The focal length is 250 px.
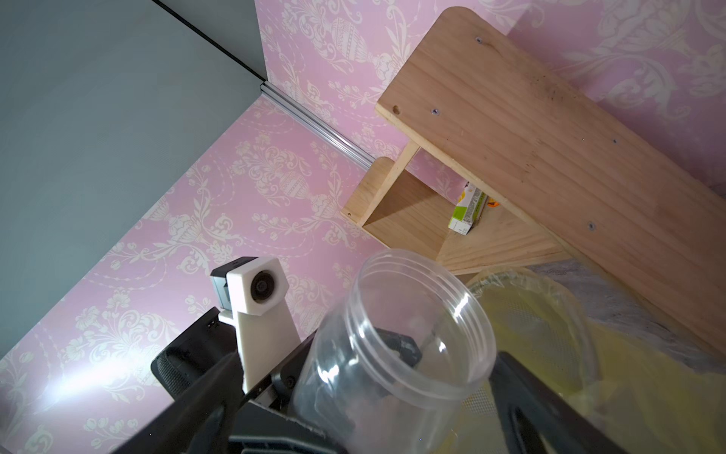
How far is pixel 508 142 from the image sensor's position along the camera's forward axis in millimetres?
294

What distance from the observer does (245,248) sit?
733mm

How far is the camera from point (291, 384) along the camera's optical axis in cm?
17.0

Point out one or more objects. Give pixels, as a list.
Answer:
- empty clear jar (393,354)

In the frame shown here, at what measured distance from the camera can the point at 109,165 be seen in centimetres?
71.8

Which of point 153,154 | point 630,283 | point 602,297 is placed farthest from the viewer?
point 153,154

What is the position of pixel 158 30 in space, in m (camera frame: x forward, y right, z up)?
(0.869, -0.703, 0.612)

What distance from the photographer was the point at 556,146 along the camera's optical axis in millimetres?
306

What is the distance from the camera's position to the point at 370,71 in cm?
60.4

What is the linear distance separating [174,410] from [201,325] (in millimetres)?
174

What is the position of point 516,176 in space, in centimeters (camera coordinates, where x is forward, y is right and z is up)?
(28.5, 17.2, 4.9)

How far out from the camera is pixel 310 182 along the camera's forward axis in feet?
2.716

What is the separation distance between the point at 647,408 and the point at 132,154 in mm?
1060

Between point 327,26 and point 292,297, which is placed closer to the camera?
point 327,26

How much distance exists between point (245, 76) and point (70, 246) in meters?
0.675

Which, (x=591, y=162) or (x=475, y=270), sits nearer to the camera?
(x=591, y=162)

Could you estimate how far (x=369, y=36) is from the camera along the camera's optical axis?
1.764 ft

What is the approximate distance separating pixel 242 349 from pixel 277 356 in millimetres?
28
